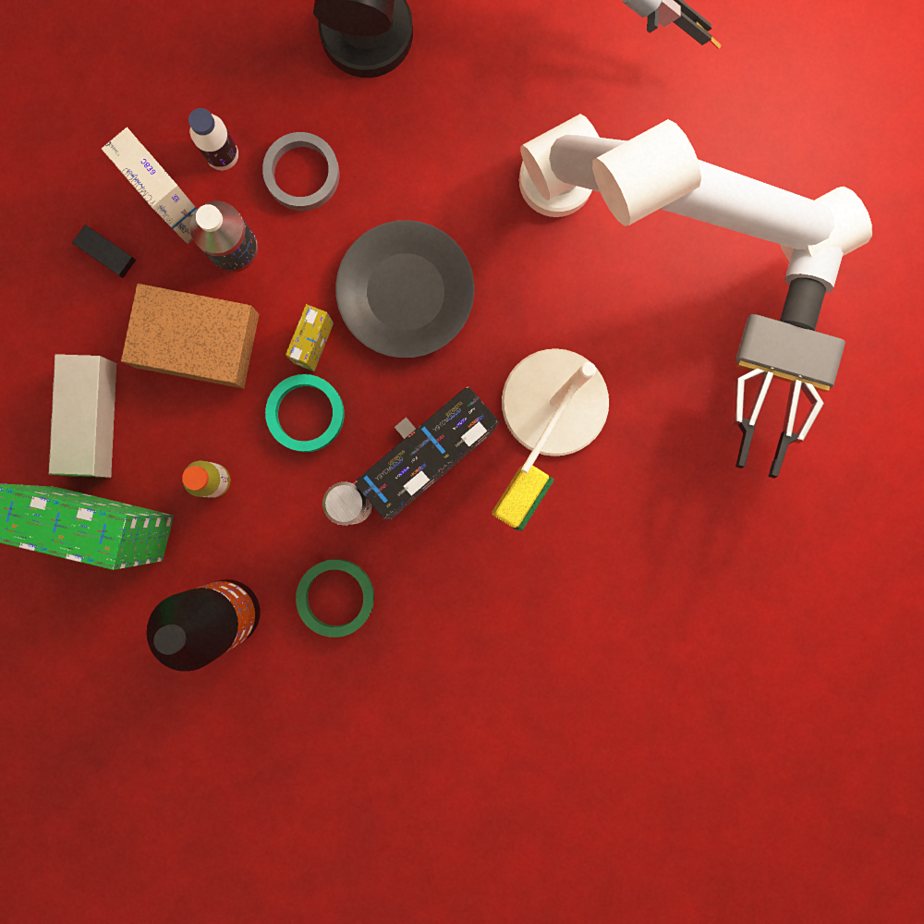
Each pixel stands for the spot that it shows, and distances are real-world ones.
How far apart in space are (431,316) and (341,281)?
12.8 cm

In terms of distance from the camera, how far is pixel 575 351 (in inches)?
58.29

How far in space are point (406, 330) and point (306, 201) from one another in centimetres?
21.6

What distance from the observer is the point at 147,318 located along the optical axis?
141.0 cm

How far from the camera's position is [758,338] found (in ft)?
4.298

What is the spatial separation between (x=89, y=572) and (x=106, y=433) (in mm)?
188

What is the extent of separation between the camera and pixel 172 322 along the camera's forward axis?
4.627ft

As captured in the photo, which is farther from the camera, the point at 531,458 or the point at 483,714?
the point at 483,714

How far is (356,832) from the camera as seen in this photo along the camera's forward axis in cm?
144.8

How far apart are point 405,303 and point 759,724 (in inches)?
29.10

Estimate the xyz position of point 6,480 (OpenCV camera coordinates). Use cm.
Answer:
(-61.0, 2.4, 146.1)

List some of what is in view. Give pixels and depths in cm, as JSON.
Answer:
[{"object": "block", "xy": [103, 251], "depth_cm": 145.7}, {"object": "can", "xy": [346, 504], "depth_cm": 133.3}]

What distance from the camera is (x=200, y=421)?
1.469 metres

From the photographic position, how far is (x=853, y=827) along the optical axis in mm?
1458

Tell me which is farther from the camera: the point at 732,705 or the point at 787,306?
the point at 732,705

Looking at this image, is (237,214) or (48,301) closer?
(237,214)

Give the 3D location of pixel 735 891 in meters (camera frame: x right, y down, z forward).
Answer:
(0.363, 0.570, 1.452)

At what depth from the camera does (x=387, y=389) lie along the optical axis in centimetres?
147.4
